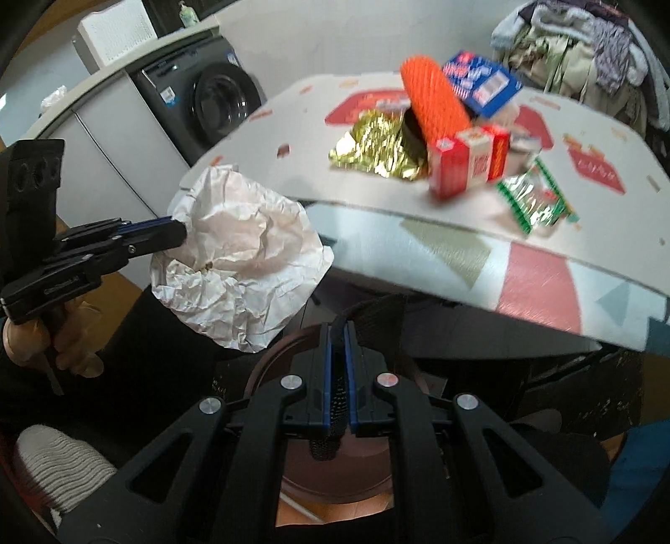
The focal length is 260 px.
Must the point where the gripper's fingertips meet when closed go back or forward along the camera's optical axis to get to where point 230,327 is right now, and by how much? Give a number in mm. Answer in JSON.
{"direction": "forward", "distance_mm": 31}

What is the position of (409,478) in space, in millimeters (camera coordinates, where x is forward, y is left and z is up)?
(41, -16, -46)

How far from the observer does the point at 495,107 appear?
205mm

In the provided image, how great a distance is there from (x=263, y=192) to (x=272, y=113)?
1.482 ft

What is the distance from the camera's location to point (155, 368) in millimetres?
293

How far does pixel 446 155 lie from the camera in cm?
18.7

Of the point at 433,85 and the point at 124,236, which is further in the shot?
the point at 433,85

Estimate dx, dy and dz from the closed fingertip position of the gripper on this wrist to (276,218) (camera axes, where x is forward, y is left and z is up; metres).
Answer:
(0.050, 0.043, 0.072)

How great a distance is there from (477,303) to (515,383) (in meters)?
0.55

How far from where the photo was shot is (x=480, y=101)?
21.0 cm

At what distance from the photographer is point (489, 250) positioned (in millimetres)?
189

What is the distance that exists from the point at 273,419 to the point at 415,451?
39mm

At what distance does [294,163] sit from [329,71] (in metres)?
1.08

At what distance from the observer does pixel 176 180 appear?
2.820ft

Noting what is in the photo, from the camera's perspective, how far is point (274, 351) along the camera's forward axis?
360mm

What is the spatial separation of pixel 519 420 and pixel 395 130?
69.1 centimetres

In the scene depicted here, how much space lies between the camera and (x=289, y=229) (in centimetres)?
18.4

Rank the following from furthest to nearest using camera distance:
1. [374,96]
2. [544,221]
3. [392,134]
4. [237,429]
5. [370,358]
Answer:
[374,96], [392,134], [544,221], [370,358], [237,429]

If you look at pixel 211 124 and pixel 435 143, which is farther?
pixel 211 124

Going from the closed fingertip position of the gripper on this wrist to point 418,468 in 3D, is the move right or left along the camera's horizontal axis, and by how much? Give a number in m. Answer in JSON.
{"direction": "right", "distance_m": 0.018}

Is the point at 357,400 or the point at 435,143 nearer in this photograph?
the point at 357,400

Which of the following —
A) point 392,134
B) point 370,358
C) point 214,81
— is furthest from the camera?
point 214,81

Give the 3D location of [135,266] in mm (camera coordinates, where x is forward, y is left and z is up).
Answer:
(716, 714, 5)

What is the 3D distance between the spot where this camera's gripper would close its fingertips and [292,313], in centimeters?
6.1

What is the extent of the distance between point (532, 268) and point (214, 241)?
0.25 metres

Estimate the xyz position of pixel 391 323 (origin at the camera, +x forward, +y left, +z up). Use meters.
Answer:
(0.156, -0.035, -0.035)

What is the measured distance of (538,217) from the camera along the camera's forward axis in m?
0.17
